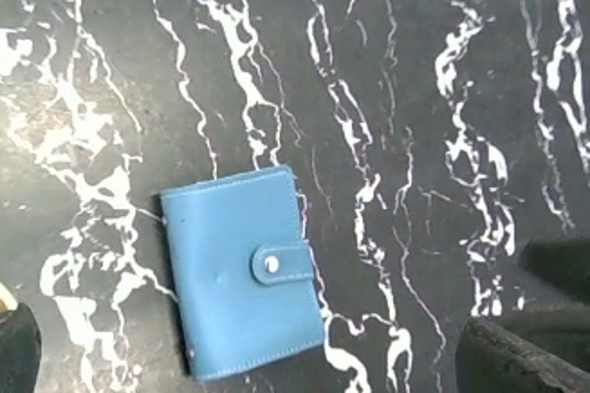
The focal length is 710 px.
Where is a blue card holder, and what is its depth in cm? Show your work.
Position in the image: (239, 251)
Opposite edges: (226, 177), (260, 365)
Span in the image = sqrt((260 - 226)^2 + (365 - 177)^2) = 191 px
True span: about 10.4 cm
Distance from the camera = focal length * true span / span in the image = 710 * 10.4 / 191 = 38.7 cm
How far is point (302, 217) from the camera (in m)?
0.42
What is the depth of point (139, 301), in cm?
37.6
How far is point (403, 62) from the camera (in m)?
0.46
